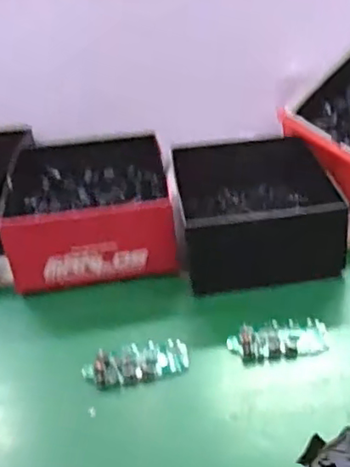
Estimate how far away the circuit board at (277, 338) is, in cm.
62.1
